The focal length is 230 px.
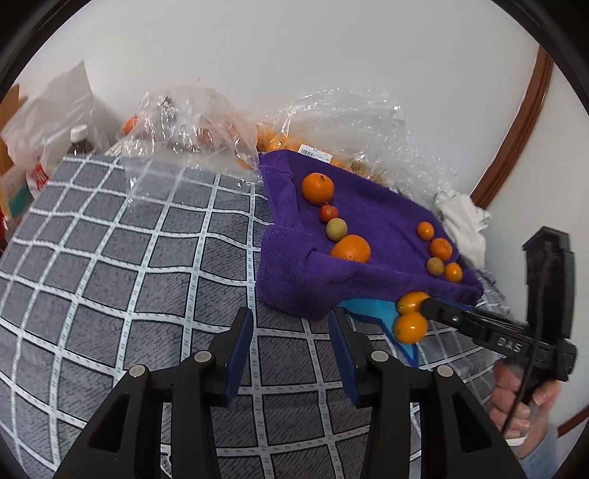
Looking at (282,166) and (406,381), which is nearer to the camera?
(406,381)

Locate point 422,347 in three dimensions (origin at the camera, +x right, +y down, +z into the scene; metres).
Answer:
(0.136, 0.095, 0.192)

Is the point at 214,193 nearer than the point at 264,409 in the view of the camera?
No

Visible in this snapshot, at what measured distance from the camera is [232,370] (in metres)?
0.072

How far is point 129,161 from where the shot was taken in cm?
18.0

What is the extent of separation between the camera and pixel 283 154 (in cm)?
28.3

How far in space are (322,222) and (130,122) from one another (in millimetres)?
324

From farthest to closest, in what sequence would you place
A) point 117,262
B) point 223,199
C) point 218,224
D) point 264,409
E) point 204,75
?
1. point 204,75
2. point 223,199
3. point 218,224
4. point 117,262
5. point 264,409

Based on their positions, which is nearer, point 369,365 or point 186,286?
point 369,365

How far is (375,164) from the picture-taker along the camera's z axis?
0.410 meters

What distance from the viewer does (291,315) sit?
166mm

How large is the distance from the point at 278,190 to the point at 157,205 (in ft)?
0.402

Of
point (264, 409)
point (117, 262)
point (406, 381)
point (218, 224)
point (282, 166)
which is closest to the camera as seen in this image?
point (406, 381)

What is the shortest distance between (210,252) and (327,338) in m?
0.113

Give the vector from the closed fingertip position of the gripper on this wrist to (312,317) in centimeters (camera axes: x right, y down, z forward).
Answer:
(1.7, 1.3, 4.0)

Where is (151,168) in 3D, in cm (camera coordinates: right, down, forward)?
(-15.1, -9.5, 19.9)

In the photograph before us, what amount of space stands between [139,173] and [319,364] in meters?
0.245

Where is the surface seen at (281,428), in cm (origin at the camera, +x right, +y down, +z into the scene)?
(-0.6, 10.2, 10.5)

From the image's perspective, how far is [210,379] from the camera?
6.6 centimetres

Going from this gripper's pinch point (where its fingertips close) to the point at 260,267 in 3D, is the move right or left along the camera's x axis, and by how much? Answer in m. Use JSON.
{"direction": "left", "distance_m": 0.023}

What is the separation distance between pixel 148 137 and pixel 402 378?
297 mm

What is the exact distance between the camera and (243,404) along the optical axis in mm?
108

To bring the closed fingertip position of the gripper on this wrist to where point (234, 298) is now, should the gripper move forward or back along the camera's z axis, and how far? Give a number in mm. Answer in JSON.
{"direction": "forward", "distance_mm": 24}

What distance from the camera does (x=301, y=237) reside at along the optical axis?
0.533ft

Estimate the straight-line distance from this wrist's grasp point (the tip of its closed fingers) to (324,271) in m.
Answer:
0.044

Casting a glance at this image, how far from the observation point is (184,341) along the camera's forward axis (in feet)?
0.393

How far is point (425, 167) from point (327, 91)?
0.282 metres
